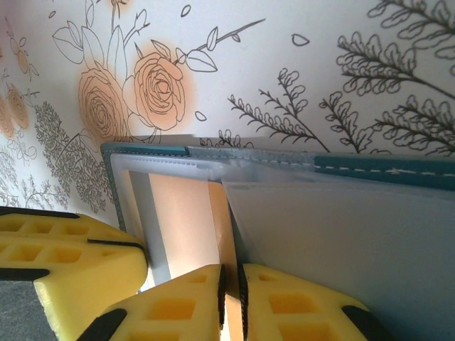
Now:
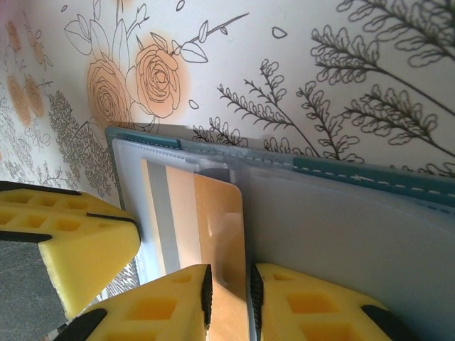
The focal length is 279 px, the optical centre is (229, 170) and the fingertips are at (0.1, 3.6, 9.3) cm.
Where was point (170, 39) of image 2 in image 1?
[174, 47]
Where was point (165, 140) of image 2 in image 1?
[171, 149]
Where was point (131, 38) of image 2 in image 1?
[129, 45]
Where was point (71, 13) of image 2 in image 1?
[60, 19]
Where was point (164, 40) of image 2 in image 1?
[167, 47]
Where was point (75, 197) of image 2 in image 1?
[73, 221]
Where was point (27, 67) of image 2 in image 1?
[10, 76]
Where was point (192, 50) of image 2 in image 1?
[199, 58]
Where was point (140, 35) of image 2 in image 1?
[139, 43]
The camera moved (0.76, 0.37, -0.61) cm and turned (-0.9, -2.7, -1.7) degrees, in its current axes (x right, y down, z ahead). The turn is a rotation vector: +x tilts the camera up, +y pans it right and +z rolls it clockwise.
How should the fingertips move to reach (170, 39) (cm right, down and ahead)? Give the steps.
Same point in image 1: (174, 47)
Lens distortion: small
Without the rotation = (174, 47) rotated by (0.9, 2.7, 1.7) degrees = (191, 41)
Disparity in x = 191 - 170 = 21 px
Pixels from centre = 191 - 229 = -38 px
Depth = (focal length * move right - pixels from centre * move ahead) / disparity = (279 * 0.76 - (-38) * (-0.61)) / 21 = (212.04 - 23.18) / 21 = 188.86 / 21 = 9.0 cm
Right of the camera = (x - centre x) * depth / focal length = (170 - 229) * 9.0 / 279 = -1.9 cm
Down from the camera = (y - centre y) * depth / focal length = (39 - 170) * 9.0 / 279 = -4.2 cm
Offset = (right, down, depth) - fingertips = (-1.9, -4.2, 9.0) - (0.1, 3.6, 9.3) = (-2.0, -7.8, -0.3) cm
Is that point where the fingertips would close? no
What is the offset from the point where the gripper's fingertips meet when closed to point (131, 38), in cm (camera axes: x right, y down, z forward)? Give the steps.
Same point in image 1: (129, 45)
Lens distortion: small
Without the rotation = (129, 45) rotated by (0.9, 2.7, 1.7) degrees = (147, 39)
Disparity in x = 147 - 131 = 16 px
Pixels from centre = 147 - 229 = -82 px
Depth = (focal length * move right - pixels from centre * move ahead) / disparity = (279 * 0.76 - (-82) * (-0.61)) / 16 = (212.04 - 50.02) / 16 = 162.02 / 16 = 10.1 cm
Right of the camera = (x - centre x) * depth / focal length = (131 - 229) * 10.1 / 279 = -3.5 cm
Down from the camera = (y - centre y) * depth / focal length = (38 - 170) * 10.1 / 279 = -4.8 cm
Offset = (right, down, depth) - fingertips = (-3.5, -4.8, 10.1) - (0.1, 3.6, 9.3) = (-3.6, -8.4, 0.8) cm
Is that point where the fingertips would close? no
